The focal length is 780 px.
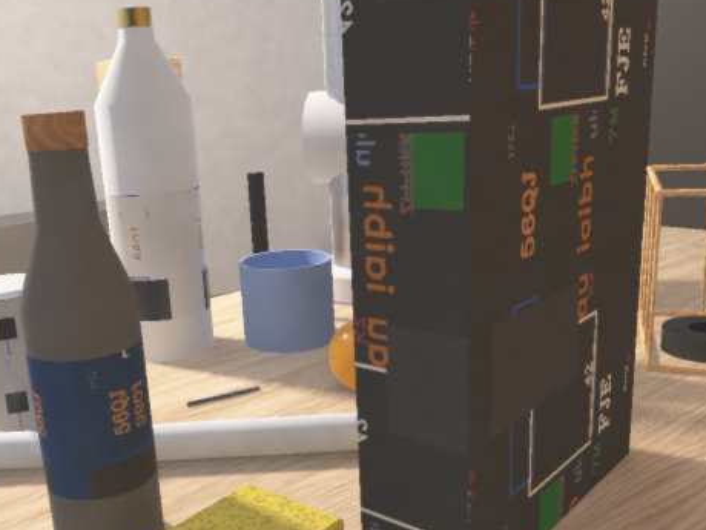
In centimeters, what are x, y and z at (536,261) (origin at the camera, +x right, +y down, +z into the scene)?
(8.2, -0.1, 37.0)

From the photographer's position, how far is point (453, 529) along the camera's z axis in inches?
13.81

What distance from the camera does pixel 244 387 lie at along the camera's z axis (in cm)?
63.7

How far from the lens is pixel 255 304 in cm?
72.0

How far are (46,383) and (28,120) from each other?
126mm

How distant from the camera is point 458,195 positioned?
317 millimetres

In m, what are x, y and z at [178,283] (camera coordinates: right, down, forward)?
(-0.157, 0.016, 0.697)

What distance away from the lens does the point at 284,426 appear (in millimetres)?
505

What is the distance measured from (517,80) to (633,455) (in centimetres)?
27.9

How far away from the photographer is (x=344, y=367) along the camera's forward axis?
600 millimetres

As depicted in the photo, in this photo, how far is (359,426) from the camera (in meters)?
0.372

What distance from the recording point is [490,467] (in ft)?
1.168

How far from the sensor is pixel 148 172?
66.9cm

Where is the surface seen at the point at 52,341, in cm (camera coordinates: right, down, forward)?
(-14.4, 3.7, 36.1)
